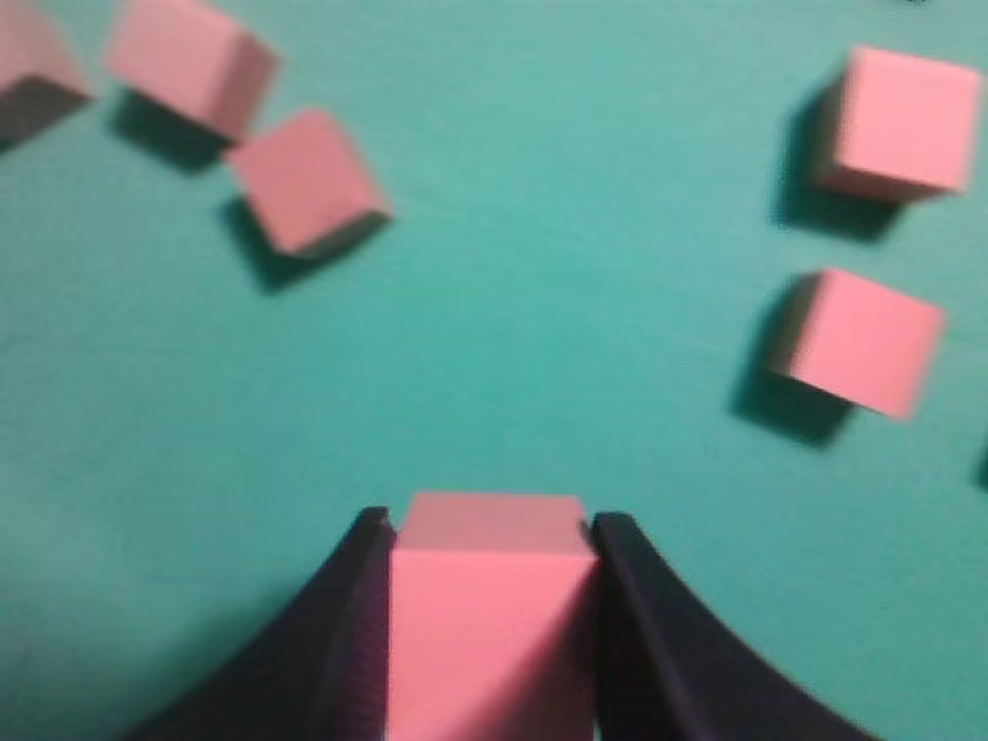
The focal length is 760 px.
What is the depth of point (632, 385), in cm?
23.9
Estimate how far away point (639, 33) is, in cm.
23.2
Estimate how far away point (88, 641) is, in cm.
25.5
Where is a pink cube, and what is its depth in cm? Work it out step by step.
Position in the image: (491, 570)
Edges: (391, 616), (595, 619)
Size in pixels = sqrt((595 - 391)**2 + (619 - 616)**2) = 204 px
True size ~ 2.8 cm
Distance from the camera = focal length * true size / size in pixels = 760 * 2.8 / 204 = 10.4 cm
